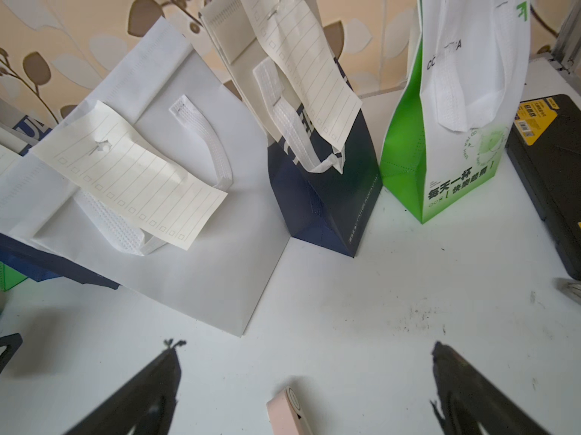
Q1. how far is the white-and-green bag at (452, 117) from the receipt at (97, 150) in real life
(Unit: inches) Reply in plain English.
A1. The receipt at (97, 150) and the white-and-green bag at (452, 117) sit about 12.1 inches from each other.

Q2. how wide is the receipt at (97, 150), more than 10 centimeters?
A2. No.

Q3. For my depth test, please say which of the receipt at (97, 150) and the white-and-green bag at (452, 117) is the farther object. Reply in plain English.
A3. Of the two, the receipt at (97, 150) and the white-and-green bag at (452, 117), the farther is the white-and-green bag.

